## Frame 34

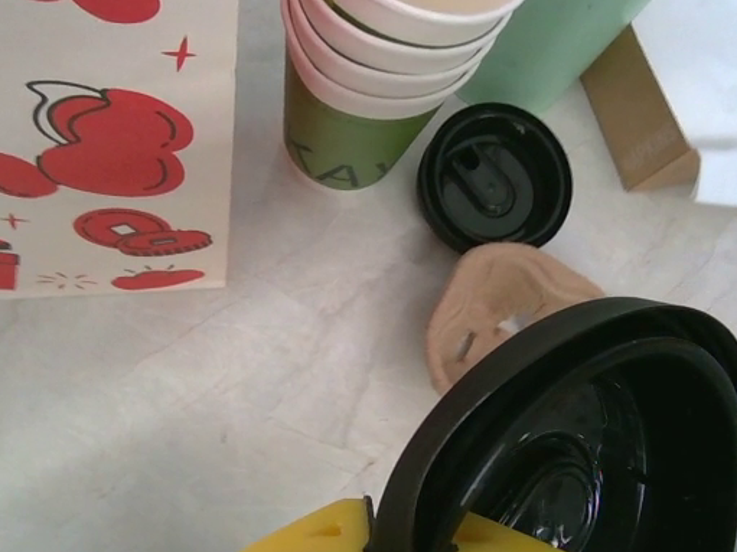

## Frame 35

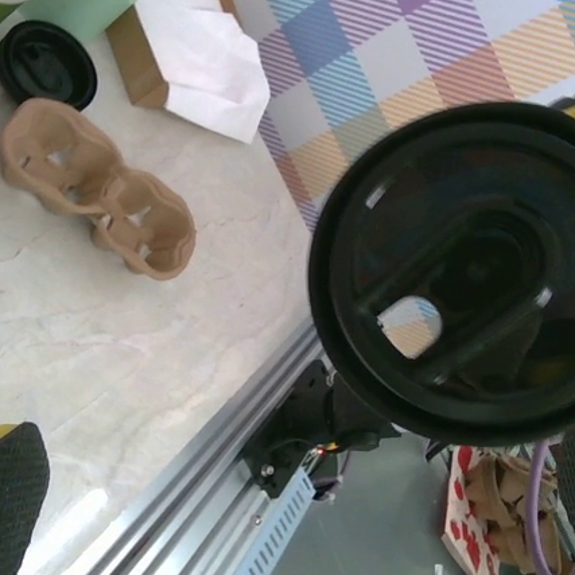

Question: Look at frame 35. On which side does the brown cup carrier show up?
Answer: Left

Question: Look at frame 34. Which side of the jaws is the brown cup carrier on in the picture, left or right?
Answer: Right

